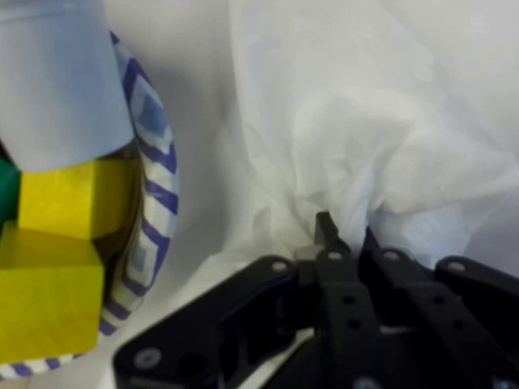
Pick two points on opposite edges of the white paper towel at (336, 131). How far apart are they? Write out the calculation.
True size ≈ 9.4 cm
Edge pixels: (243, 131), (491, 131)
Size in the image = 491 − 243 = 248 px
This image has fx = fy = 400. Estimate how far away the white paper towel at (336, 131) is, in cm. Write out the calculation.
Distance from the camera = focal length × true size / size in the image = 400 × 9.4 / 248 = 15.2 cm
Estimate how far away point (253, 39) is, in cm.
15.2
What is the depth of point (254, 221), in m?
0.176
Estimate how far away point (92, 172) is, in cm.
13.8
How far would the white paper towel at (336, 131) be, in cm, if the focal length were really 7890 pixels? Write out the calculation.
Distance from the camera = focal length × true size / size in the image = 7890 × 9.4 / 248 = 299.1 cm
